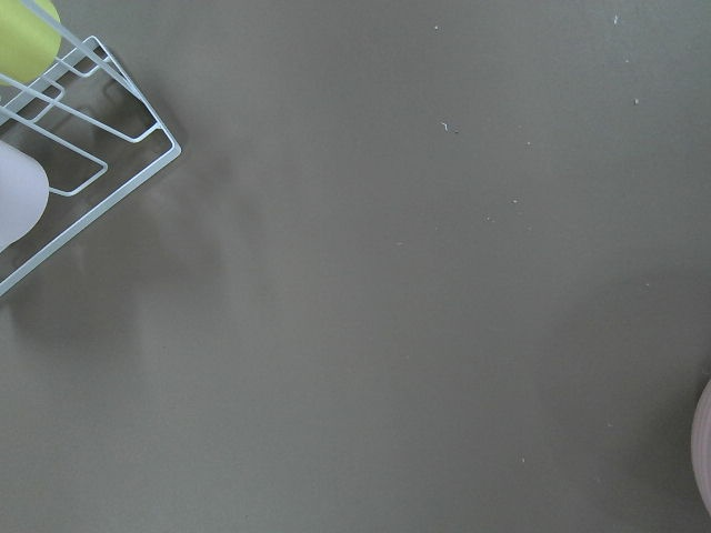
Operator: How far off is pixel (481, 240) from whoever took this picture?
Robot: Somewhere near 41.6cm.
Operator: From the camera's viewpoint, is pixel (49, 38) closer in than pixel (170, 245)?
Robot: Yep
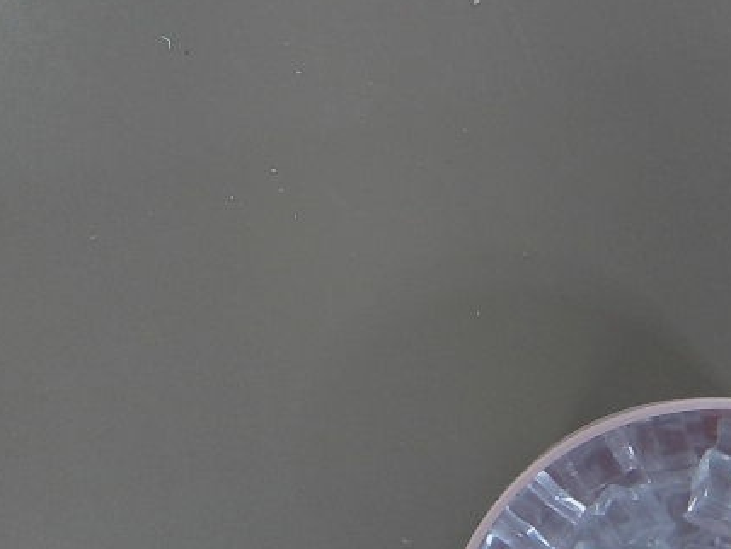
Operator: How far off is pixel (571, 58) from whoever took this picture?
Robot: Somewhere near 35.8cm.
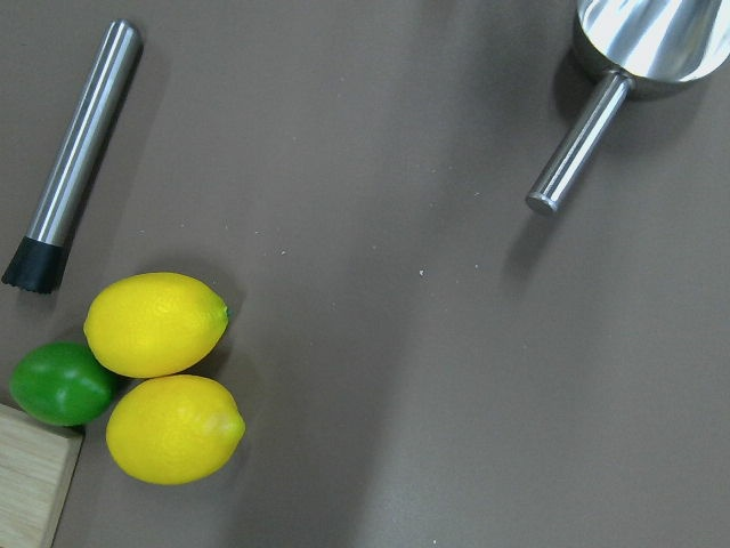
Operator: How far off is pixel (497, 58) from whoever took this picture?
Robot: Somewhere near 36.8cm.
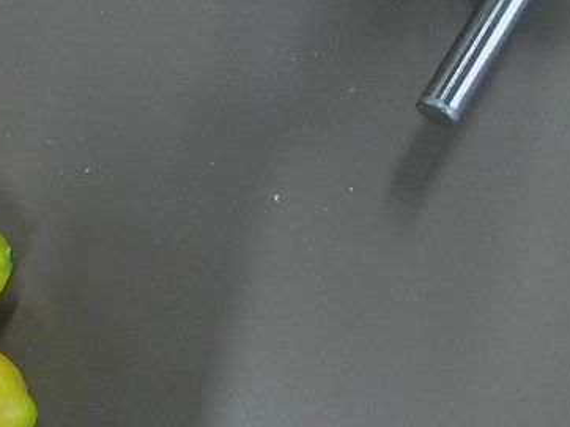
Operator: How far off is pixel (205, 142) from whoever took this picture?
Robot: Somewhere near 36.7cm.
